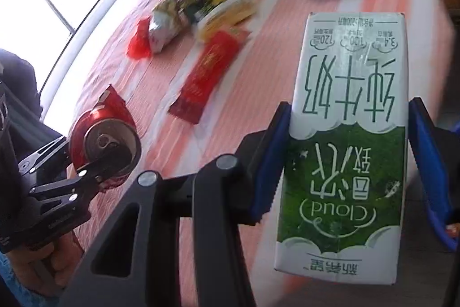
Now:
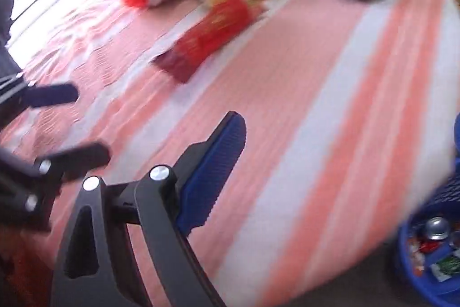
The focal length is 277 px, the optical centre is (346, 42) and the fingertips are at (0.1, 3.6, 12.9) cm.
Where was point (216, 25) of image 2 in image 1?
[209, 65]
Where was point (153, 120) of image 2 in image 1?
[183, 159]
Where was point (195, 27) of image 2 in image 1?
[194, 70]
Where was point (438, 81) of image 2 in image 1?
[414, 65]
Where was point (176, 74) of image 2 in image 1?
[188, 118]
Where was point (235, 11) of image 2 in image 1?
[222, 45]
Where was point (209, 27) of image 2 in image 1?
[203, 68]
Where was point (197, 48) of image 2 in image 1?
[199, 90]
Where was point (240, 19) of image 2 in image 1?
[229, 50]
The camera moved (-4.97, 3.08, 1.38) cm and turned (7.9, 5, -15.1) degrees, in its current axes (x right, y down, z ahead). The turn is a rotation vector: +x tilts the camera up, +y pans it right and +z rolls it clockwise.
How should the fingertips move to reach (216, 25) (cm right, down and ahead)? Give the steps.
Same point in image 1: (209, 65)
Lens distortion: too large to triangulate
Estimated depth ≈ 22.3 cm
Right of the camera ≈ -11.4 cm
Down from the camera ≈ -1.5 cm
From the fingertips = (right, down, depth) - fingertips = (-11.4, -1.5, 22.3) - (0.1, 3.6, 12.9) = (-11.5, -5.1, 9.4) cm
Between the fingers? no
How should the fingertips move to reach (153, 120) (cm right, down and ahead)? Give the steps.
Same point in image 1: (183, 159)
Lens distortion: too large to triangulate
Estimated depth ≈ 17.1 cm
Right of the camera ≈ -15.1 cm
Down from the camera ≈ 6.1 cm
From the fingertips = (right, down, depth) - fingertips = (-15.1, 6.1, 17.1) - (0.1, 3.6, 12.9) = (-15.2, 2.5, 4.2) cm
Between the fingers? no
